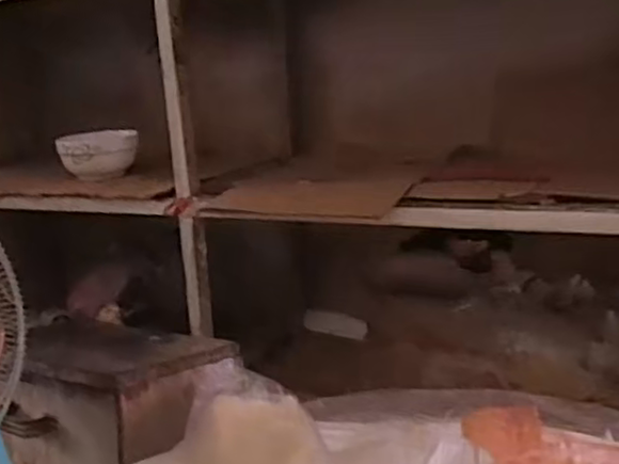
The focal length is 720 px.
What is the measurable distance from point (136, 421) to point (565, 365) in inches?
30.24

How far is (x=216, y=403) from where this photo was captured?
90.1 cm

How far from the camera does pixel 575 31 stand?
1.259 metres

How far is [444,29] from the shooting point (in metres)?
1.352

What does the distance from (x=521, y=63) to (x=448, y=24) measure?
0.141 meters

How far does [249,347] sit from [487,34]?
2.379 feet

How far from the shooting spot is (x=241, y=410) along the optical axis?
895mm

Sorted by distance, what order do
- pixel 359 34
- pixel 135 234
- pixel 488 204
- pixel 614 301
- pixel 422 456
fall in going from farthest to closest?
pixel 135 234, pixel 359 34, pixel 614 301, pixel 488 204, pixel 422 456

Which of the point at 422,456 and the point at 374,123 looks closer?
the point at 422,456

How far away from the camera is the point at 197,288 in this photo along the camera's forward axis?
1.180 meters

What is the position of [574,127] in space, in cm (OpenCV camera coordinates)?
(40.7, -16.2, 125.3)

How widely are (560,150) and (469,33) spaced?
26.3cm

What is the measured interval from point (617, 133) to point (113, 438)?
875 millimetres

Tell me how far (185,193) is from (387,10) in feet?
1.724

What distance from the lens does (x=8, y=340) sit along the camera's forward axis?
0.951 metres

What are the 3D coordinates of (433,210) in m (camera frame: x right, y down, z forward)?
(0.151, -0.025, 0.963)

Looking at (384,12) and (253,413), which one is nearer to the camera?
(253,413)

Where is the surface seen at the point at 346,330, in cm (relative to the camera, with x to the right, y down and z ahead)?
(6.7, 19.6, 146.2)

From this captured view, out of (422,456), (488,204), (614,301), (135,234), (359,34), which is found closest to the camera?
(422,456)

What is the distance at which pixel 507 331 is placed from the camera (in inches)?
54.60

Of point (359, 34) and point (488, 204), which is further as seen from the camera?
point (359, 34)

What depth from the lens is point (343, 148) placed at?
56.69 inches

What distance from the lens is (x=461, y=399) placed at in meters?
0.991
